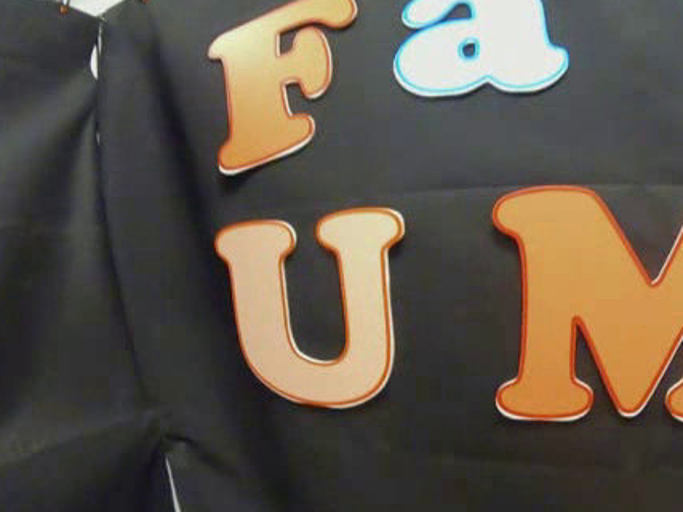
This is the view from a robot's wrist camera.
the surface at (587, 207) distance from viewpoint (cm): 54.5
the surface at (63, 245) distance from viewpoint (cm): 79.3
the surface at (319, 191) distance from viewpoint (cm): 72.7
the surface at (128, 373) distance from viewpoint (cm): 85.3
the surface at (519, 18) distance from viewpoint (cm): 60.6
